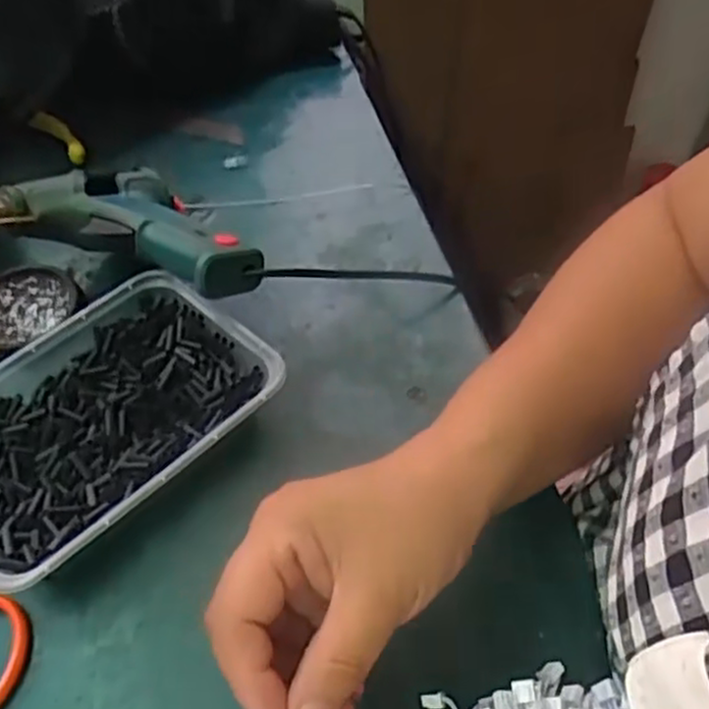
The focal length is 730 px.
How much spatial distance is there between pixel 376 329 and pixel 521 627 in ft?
0.599

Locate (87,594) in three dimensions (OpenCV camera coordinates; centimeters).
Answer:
(-12.3, 11.3, 32.7)

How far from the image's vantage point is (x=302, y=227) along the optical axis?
1.594ft

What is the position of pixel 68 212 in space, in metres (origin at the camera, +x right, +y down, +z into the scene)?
(-0.157, -0.075, 0.409)

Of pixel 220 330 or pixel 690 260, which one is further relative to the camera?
pixel 220 330

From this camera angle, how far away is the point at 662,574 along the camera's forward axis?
0.208 meters

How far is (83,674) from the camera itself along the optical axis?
0.987ft

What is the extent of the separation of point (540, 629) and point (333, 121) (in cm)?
37.3

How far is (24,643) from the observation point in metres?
0.307

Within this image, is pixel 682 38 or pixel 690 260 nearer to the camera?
pixel 690 260

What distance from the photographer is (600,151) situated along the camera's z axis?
3.302 ft

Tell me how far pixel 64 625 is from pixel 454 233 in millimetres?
835

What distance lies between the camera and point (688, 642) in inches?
7.61

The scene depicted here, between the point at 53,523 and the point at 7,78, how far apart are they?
0.996ft

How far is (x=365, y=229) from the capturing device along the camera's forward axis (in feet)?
1.554

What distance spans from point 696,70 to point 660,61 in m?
0.064

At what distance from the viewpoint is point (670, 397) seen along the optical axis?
0.800ft

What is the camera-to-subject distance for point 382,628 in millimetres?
230

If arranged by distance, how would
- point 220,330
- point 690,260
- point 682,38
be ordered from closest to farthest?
point 690,260 < point 220,330 < point 682,38

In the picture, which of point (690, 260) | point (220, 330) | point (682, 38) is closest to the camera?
point (690, 260)

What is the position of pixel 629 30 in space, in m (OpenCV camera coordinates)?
(0.313, -0.362, 0.866)

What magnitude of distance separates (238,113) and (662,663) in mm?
464

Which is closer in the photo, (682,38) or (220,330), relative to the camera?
(220,330)
